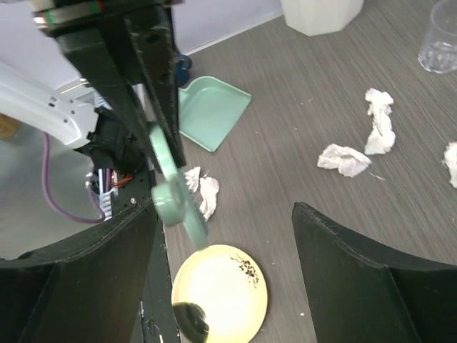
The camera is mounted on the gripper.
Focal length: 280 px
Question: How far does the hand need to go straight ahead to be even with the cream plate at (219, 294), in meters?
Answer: 0.049 meters.

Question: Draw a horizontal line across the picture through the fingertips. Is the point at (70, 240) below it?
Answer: Yes.

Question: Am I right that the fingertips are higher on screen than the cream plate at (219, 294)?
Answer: Yes.

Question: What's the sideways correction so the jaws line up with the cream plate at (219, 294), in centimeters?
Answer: Left: 1.3 centimeters.

